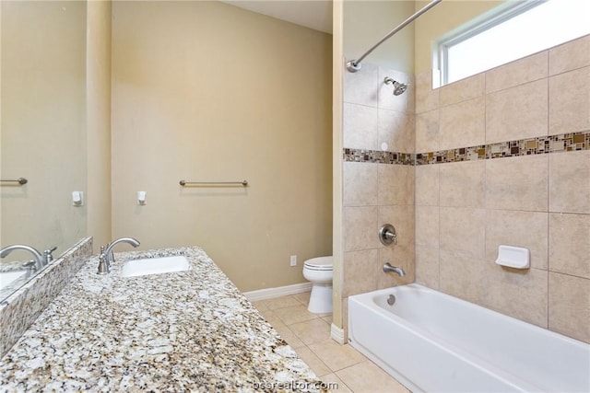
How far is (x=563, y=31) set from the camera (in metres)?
1.47

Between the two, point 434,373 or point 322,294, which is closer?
point 434,373

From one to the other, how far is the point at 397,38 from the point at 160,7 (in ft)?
6.21

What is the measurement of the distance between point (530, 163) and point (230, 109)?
219cm

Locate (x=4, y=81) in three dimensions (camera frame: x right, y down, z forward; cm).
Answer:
(-79, -31, 77)

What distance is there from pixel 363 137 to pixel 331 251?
4.85ft

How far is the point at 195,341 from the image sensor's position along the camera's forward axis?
0.66 m

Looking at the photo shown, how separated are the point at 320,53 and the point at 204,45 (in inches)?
46.9

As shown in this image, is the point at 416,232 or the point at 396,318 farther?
the point at 416,232

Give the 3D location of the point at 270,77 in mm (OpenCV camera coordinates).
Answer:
(-235, -1144, 2713)

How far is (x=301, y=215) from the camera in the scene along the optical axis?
2.88 meters

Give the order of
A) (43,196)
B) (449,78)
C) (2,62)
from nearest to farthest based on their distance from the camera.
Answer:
(2,62) → (43,196) → (449,78)

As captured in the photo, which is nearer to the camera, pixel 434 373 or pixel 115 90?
pixel 434 373

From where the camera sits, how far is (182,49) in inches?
92.6

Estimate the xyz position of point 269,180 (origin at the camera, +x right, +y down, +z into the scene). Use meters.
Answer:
(-0.24, -0.15, 2.72)

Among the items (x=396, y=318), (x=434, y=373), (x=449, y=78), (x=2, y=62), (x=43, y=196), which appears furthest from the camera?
(x=449, y=78)

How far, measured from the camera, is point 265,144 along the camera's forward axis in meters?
2.69

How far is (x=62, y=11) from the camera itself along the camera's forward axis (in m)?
1.11

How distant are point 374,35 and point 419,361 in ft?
6.88

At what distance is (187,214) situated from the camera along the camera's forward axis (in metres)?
2.38

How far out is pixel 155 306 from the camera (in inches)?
34.3

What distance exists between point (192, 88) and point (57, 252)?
175 centimetres

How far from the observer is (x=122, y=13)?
215 cm
